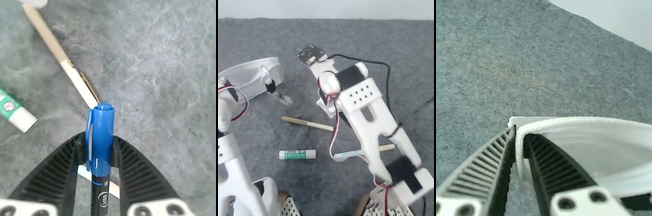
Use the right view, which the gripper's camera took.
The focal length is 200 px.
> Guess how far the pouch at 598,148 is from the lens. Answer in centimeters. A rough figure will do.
15 cm
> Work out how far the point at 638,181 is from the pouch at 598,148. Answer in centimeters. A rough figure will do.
3 cm
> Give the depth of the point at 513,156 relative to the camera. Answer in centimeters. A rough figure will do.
12 cm
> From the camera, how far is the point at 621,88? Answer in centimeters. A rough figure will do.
40 cm
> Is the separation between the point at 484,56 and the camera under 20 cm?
nope
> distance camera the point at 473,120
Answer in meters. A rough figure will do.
0.33 m
